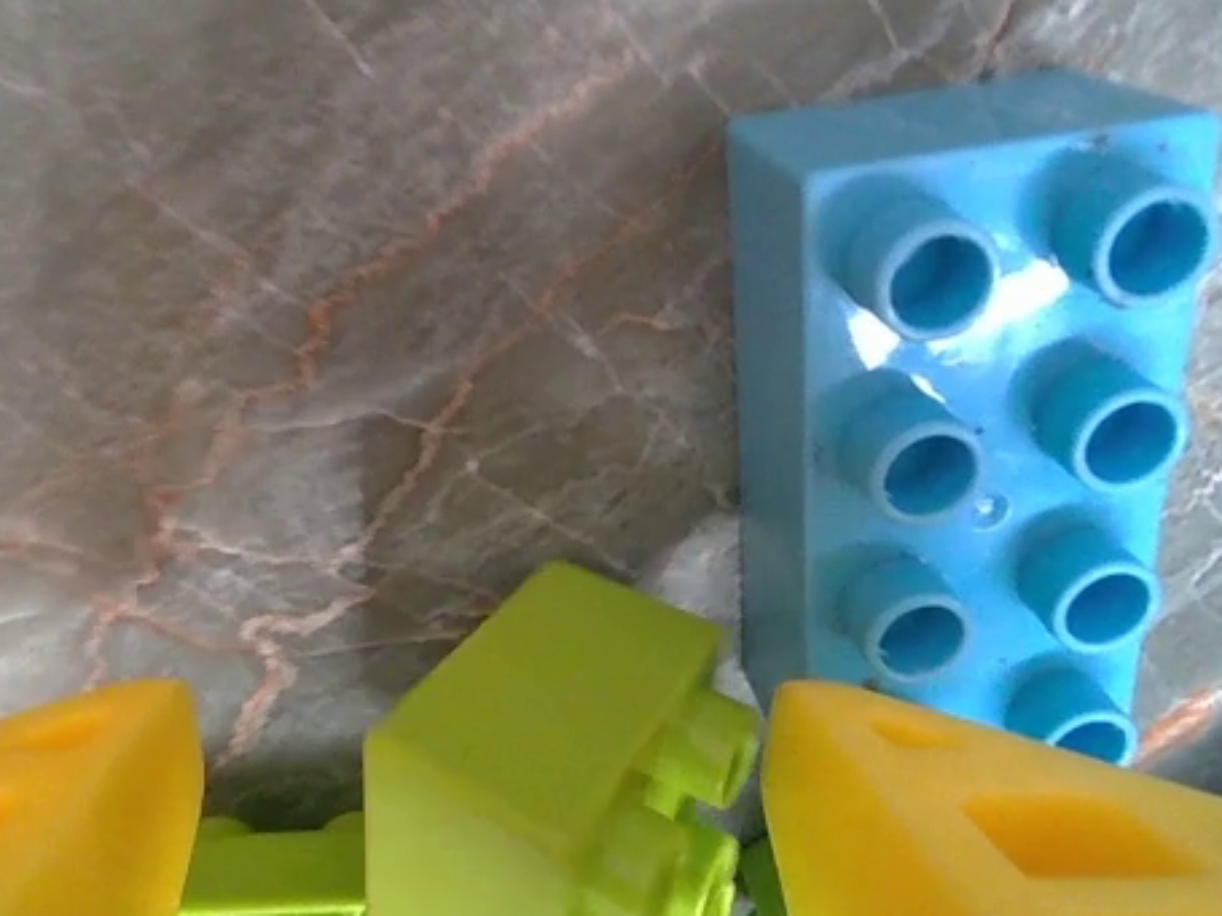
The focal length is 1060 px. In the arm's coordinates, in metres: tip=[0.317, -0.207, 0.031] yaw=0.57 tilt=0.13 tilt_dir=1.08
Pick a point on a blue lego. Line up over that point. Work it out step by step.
Blue lego: at (968, 264)
Spot straight below the gripper: (481, 726)
Gap right in the image ≈ 0.036 m
Gap up in the image ≈ 0.042 m
Image right, in the arm's axes = (cos(yaw), sin(yaw)) = (cos(0.57), sin(0.57)) = (0.842, 0.540)
Image up, in the arm's axes = (-sin(yaw), cos(yaw)) = (-0.540, 0.842)
Move = gap right * image right + gap up * image up = 0.036 * (0.842, 0.540) + 0.042 * (-0.540, 0.842) = (0.008, 0.055) m
Goal = tip + move = (0.317, -0.207) + (0.008, 0.055) = (0.325, -0.152) m
Distance to move = sqrt(0.008^2 + 0.055^2) = 0.056 m
Lined up to begin with (within 0.02 m)? 0.056 >= 0.02, so no
